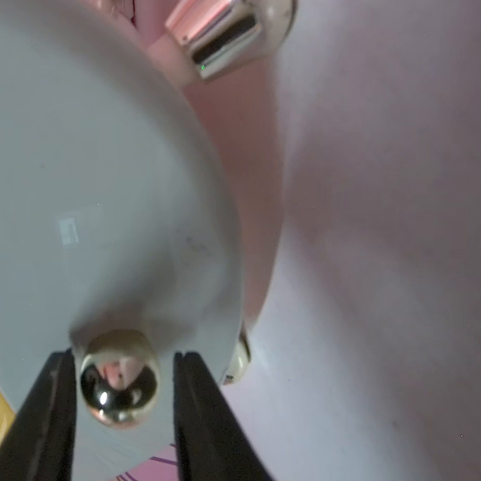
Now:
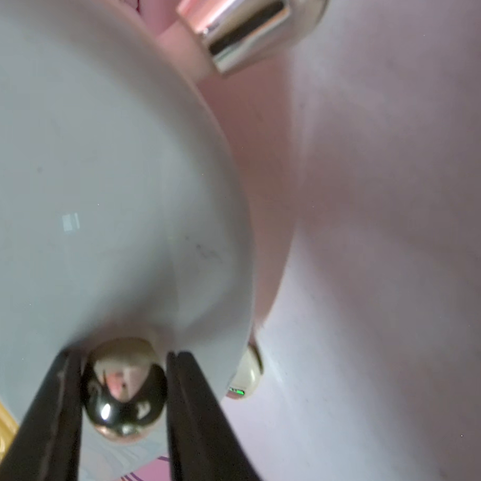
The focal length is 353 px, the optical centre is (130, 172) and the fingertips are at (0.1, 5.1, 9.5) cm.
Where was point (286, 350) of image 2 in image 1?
[272, 338]
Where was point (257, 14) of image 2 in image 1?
[233, 29]
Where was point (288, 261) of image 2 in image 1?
[277, 258]
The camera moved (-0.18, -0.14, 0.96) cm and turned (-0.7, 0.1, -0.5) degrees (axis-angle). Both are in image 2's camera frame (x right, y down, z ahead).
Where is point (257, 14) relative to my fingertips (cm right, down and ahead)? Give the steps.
Match in image 1: (233, 29)
Lens distortion: small
Without the rotation = (233, 29) rotated by (0.7, -0.1, 0.5) degrees = (234, 25)
Disparity in x = 234 - 257 = -23 px
Pixels from centre = 234 - 130 = 104 px
Depth = (focal length * move right - pixels from centre * move ahead) / disparity = (353 * (-0.18) - 104 * 0.96) / (-23) = (-63.54 - 99.84) / (-23) = -163.38 / (-23) = 7.1 cm
Right of the camera ≈ 2.6 cm
Down from the camera ≈ -3.0 cm
Offset = (right, down, depth) - fingertips = (2.6, -3.0, 7.1) - (0.1, 5.1, 9.5) = (2.5, -8.1, -2.4) cm
Would the fingertips close on that exact spot? no
